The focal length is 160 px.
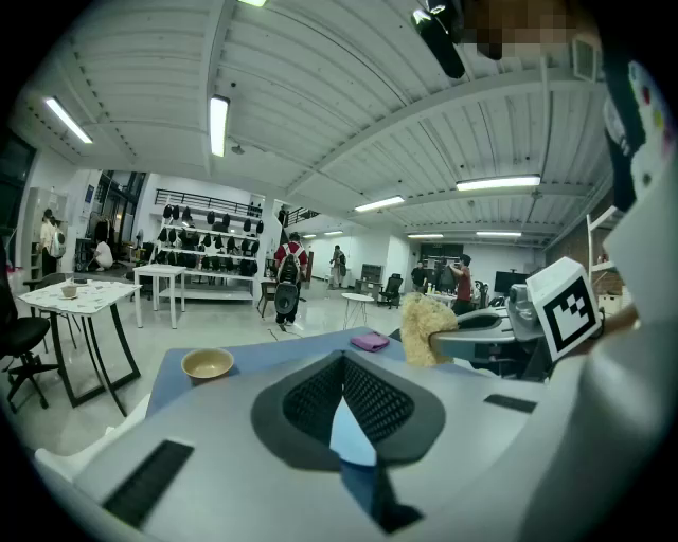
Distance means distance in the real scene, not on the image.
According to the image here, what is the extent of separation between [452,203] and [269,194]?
4.212 metres

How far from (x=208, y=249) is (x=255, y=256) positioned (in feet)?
3.138

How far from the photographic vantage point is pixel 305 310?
331.5 cm

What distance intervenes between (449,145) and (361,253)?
387.9cm

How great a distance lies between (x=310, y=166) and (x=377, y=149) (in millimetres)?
1265

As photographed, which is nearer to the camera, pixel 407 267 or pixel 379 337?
pixel 379 337

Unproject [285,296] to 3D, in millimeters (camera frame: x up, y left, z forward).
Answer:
(-382, 755, 2229)

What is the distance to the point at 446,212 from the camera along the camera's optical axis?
343.3cm

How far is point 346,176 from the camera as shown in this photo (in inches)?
111.76

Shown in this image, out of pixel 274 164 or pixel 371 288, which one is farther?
pixel 371 288

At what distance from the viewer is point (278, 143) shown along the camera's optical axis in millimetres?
2015

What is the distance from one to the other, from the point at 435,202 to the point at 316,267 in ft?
14.569

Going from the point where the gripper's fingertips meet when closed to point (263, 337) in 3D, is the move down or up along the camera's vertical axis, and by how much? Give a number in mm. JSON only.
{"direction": "down", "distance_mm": 841}

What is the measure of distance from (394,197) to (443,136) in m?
1.316

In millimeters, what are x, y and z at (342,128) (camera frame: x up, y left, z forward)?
(1815, -58, 1660)

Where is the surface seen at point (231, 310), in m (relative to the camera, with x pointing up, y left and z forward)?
(-0.723, 1.909, 2.533)

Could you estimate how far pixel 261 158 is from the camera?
2.377 metres

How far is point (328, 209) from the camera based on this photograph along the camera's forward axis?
4326 mm

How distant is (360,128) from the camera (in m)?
1.618

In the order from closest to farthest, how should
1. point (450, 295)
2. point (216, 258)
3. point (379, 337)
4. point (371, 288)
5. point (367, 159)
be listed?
point (379, 337) → point (367, 159) → point (216, 258) → point (450, 295) → point (371, 288)

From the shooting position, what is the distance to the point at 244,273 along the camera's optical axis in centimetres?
292.9

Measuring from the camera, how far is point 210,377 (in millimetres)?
232

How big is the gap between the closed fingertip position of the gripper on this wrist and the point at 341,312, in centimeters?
353.7

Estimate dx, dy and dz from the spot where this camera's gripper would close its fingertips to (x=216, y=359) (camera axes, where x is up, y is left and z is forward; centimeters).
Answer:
(-16.2, 30.1, 19.5)

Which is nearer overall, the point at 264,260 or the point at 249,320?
the point at 249,320

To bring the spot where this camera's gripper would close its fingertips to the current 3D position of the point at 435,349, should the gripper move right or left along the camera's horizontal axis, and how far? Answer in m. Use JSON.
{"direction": "right", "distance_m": 0.115}

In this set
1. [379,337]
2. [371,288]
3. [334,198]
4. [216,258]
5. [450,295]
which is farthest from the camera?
[371,288]
